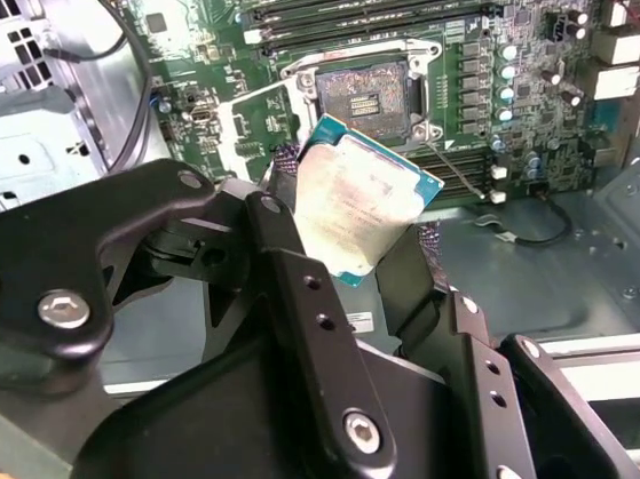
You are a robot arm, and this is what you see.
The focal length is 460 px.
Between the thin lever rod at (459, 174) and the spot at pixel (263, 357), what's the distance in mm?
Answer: 289
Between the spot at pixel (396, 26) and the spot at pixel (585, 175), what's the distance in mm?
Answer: 180
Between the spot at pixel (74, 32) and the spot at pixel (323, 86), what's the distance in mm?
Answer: 168
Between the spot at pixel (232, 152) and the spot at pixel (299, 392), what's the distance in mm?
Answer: 281
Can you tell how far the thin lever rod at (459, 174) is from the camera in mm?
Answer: 332
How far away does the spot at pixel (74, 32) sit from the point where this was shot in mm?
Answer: 295
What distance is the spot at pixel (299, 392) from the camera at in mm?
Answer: 67
